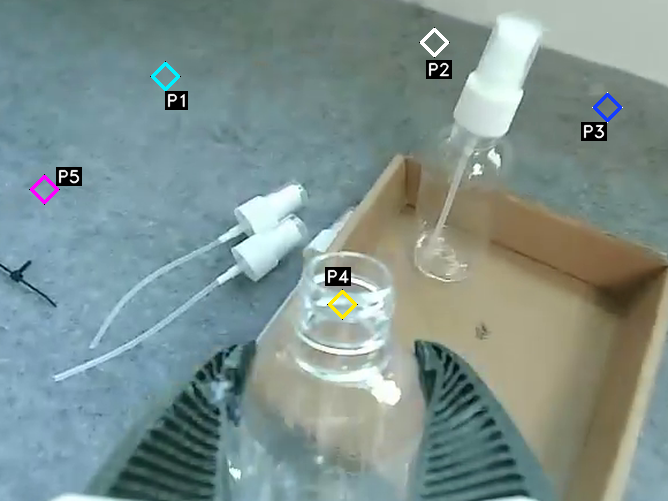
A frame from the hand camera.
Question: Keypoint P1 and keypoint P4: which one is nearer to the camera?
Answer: Keypoint P4

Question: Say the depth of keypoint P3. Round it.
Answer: 36 centimeters

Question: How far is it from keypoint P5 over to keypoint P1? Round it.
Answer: 12 centimeters

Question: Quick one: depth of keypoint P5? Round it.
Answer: 34 centimeters

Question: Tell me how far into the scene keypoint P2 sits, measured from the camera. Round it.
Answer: 41 centimeters

